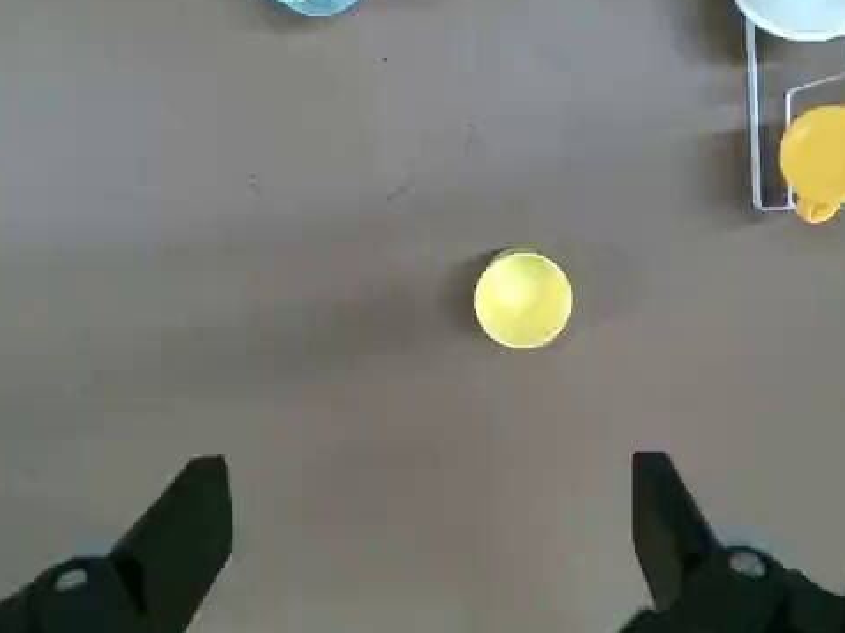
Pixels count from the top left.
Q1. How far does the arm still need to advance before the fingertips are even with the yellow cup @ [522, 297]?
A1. 38.4 centimeters or so.

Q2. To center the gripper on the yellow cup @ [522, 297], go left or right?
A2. Looks like right.

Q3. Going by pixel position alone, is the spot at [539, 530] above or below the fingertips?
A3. In the image, the spot at [539, 530] is below the fingertips.

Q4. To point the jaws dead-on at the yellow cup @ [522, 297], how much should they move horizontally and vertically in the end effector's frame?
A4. Move the gripper 4.5 centimeters right and 5.4 centimeters down.

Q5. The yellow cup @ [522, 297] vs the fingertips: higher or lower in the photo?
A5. In the photo, the yellow cup @ [522, 297] appears higher than the fingertips.

